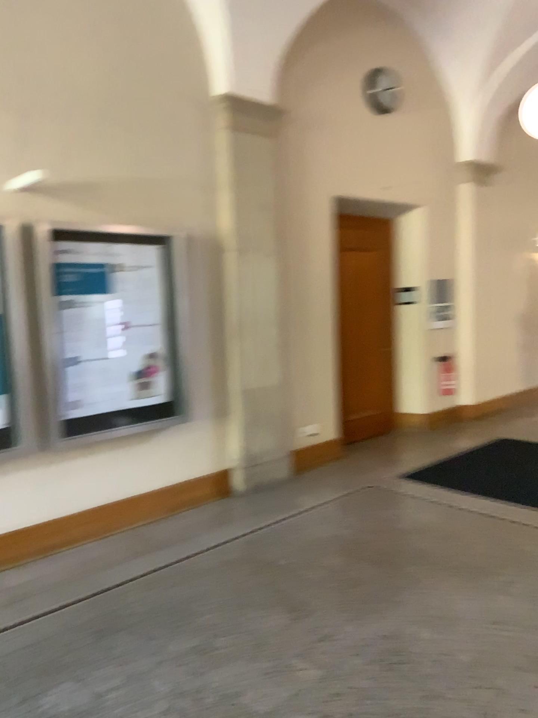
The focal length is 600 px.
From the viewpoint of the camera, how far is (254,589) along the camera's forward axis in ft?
11.2

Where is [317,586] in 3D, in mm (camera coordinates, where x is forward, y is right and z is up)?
(3430, 279, -1343)

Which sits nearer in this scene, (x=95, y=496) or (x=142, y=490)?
(x=95, y=496)

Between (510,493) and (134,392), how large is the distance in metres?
3.05

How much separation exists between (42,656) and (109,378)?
194 cm

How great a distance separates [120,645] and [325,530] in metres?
1.75

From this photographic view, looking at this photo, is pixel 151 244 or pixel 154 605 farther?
pixel 151 244

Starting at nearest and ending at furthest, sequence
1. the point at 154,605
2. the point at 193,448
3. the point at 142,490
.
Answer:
1. the point at 154,605
2. the point at 142,490
3. the point at 193,448

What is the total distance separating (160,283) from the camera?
15.3 ft

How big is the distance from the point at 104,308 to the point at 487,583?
3040 mm

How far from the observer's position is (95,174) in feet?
14.0

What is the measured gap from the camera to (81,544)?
13.8 feet

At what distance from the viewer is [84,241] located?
13.7ft

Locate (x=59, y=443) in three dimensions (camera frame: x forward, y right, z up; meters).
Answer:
(4.11, -1.43, -0.63)

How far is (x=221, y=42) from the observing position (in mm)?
4902

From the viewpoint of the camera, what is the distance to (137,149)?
452 centimetres

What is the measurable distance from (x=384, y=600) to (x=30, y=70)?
3.90m

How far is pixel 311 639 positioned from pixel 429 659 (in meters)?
0.55

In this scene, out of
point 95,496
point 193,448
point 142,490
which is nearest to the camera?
point 95,496

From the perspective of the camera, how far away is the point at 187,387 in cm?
491

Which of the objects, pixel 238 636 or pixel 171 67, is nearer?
pixel 238 636

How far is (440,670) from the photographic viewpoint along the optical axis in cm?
264

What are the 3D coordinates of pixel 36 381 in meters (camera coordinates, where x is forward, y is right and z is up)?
(3.96, -1.53, -0.20)
